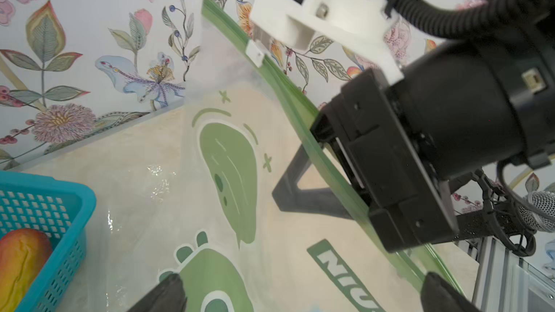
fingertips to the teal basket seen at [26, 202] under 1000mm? Yes
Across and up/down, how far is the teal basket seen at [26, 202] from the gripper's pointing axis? Left: 353mm; down: 106mm
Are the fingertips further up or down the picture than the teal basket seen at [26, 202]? Down
